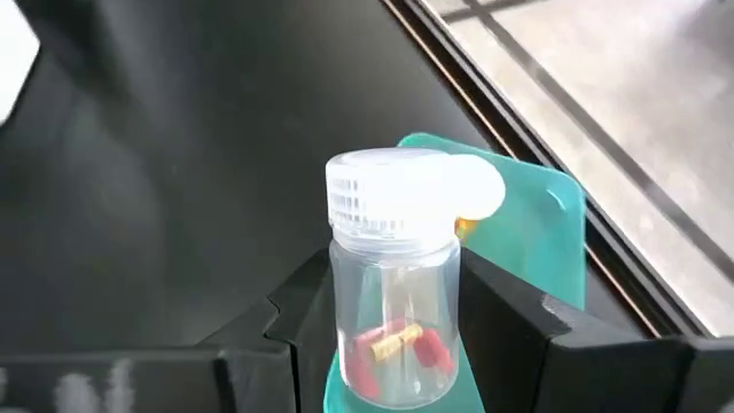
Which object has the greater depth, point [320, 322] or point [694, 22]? Point [694, 22] is further.
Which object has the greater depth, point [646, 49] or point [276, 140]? Point [646, 49] is further.
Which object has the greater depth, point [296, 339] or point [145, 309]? Point [145, 309] is further.
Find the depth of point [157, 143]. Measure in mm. Close to 320 mm.
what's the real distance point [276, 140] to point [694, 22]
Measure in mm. Straight line: 2706 mm.
